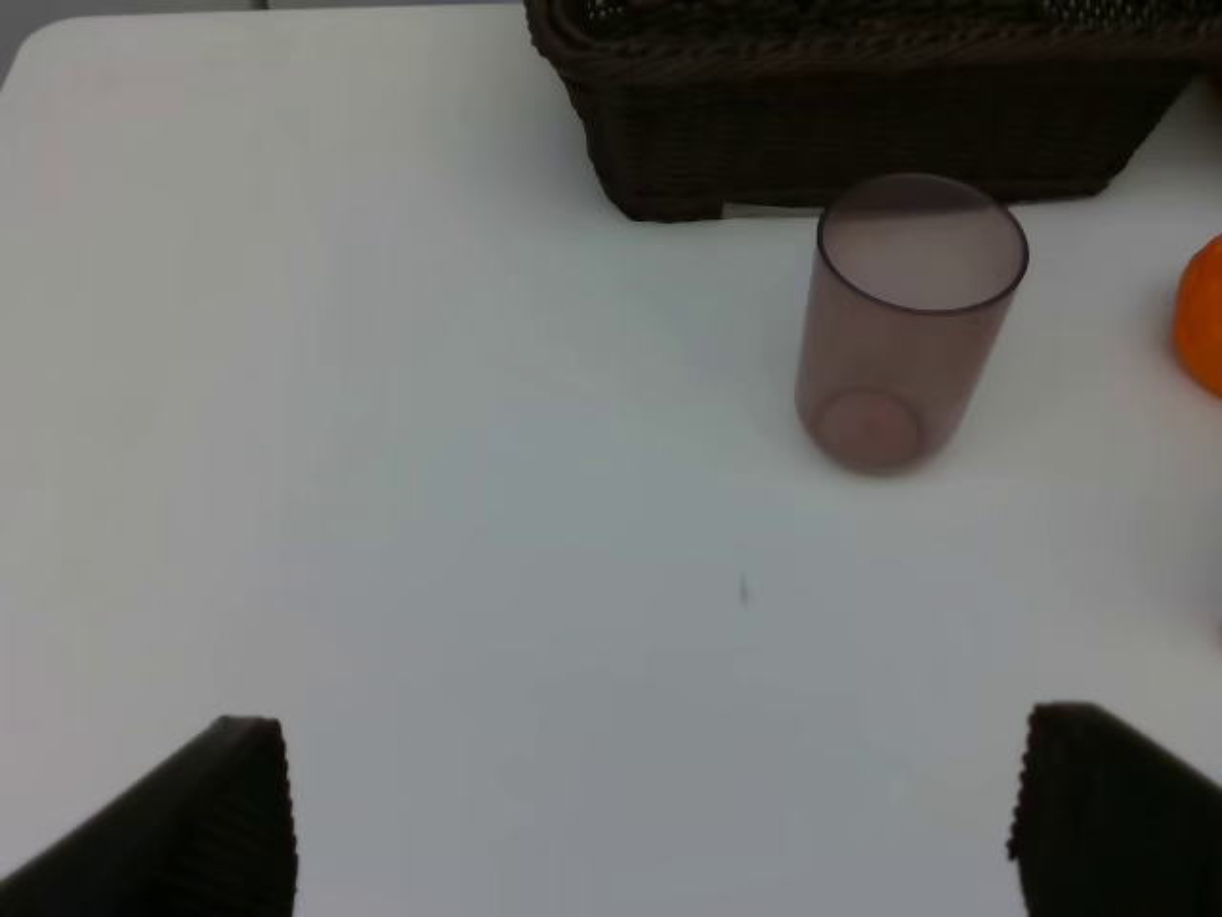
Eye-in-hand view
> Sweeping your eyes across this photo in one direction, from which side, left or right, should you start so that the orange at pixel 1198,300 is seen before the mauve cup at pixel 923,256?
right
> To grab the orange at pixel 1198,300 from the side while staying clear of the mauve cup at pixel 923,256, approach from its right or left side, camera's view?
right
